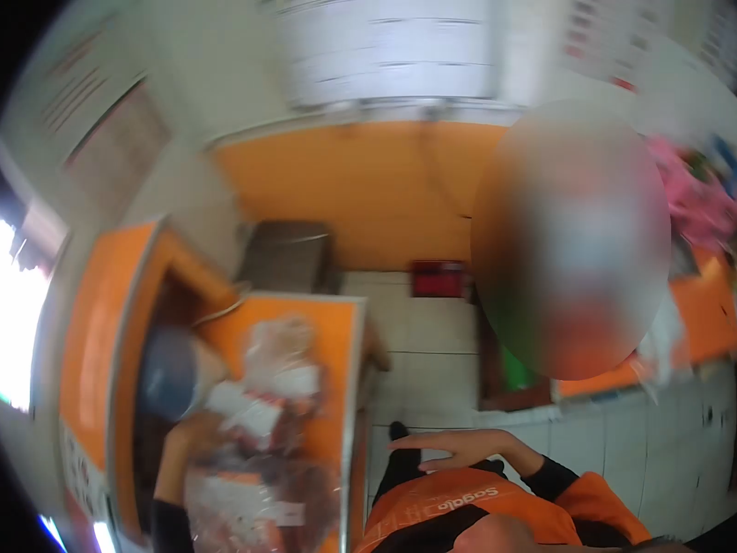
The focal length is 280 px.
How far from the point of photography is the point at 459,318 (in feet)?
4.64

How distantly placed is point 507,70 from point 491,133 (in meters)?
0.21

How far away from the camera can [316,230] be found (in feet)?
4.08

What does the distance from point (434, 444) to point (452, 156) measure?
814 mm

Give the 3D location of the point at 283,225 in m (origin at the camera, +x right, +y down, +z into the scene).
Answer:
(-0.382, -0.227, 1.217)

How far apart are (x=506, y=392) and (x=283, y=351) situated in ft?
3.52

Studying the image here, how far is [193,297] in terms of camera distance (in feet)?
2.09

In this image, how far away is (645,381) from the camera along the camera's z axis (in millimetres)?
422

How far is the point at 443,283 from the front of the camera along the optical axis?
1582mm

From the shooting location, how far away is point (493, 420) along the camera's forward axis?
120.6cm

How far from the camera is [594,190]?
47.1cm

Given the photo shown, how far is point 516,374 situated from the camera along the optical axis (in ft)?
3.50

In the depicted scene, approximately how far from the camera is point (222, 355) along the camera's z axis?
553 millimetres

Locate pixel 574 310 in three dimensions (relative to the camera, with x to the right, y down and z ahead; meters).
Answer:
(0.454, 0.076, 0.504)

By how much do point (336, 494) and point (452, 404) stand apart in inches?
40.11

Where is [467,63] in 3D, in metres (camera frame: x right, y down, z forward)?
(0.247, -0.577, 0.564)

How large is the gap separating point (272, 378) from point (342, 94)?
2.541 feet

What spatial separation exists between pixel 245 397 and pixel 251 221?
922 mm
